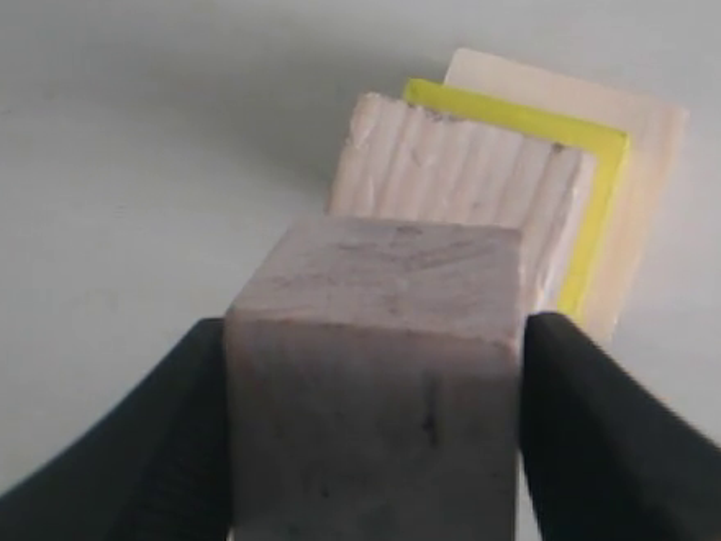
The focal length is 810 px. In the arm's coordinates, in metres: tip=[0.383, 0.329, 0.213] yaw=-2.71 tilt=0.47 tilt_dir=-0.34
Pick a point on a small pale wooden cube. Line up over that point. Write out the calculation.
Small pale wooden cube: at (371, 335)
Spot straight below the gripper: (381, 379)
Offset right in the picture ≈ 0.005 m
Offset up in the picture ≈ 0.013 m
Picture right, in the arm's axes = (cos(yaw), sin(yaw)) = (cos(-2.71), sin(-2.71)) = (-0.908, -0.418)
Picture up, in the arm's axes = (-sin(yaw), cos(yaw)) = (0.418, -0.908)
Move = offset right * picture right + offset up * picture up = 0.005 * (-0.908, -0.418) + 0.013 * (0.418, -0.908) = (0.001, -0.014) m
Goal = tip + move = (0.383, 0.329) + (0.001, -0.014) = (0.384, 0.315) m
Length of the move = sqrt(0.001^2 + (-0.014)^2) = 0.014 m
Lined up to begin with (within 0.02 m)? 0.014 < 0.02, so yes
